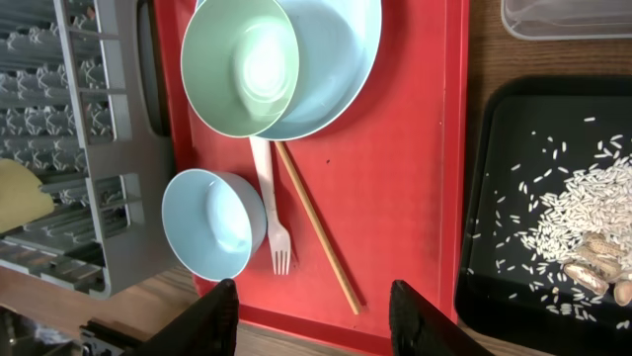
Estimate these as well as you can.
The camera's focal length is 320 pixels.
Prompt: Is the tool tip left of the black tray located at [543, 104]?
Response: yes

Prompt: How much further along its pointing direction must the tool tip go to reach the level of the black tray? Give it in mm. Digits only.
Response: 157

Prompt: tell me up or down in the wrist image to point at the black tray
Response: up

